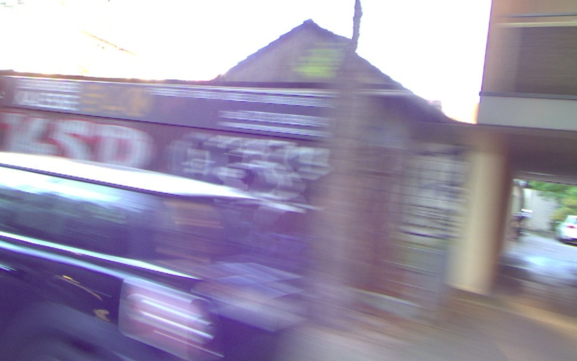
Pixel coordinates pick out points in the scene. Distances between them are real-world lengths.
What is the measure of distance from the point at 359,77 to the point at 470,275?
181 inches

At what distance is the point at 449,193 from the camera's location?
9.14 meters

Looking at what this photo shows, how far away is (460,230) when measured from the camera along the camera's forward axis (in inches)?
349

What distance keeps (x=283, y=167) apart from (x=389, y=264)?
5.84 feet

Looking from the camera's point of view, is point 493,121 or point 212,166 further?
point 493,121

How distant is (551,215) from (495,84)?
27.9m

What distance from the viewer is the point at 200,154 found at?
7.49m

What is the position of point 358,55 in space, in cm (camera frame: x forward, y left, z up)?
(547, -71, 124)

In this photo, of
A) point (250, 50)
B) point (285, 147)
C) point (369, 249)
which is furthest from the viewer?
point (250, 50)

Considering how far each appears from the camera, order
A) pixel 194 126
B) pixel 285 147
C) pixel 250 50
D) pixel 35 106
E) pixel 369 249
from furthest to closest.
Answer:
pixel 250 50, pixel 35 106, pixel 194 126, pixel 285 147, pixel 369 249

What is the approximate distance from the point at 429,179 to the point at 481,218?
3.41ft

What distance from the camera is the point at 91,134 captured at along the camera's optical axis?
845 centimetres

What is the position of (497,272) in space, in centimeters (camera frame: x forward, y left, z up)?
(1212, -453, -191)

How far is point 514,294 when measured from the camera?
30.3 ft

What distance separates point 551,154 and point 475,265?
145 inches

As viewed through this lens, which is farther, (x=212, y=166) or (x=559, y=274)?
(x=559, y=274)

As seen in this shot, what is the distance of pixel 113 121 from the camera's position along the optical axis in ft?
27.0

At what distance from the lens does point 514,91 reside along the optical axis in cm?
816

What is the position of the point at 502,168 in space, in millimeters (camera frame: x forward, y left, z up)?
(10747, -4123, 250)

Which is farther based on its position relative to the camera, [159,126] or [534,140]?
[534,140]

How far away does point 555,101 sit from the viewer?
25.1ft

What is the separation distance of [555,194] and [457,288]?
30.7 meters

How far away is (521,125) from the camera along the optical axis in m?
7.82
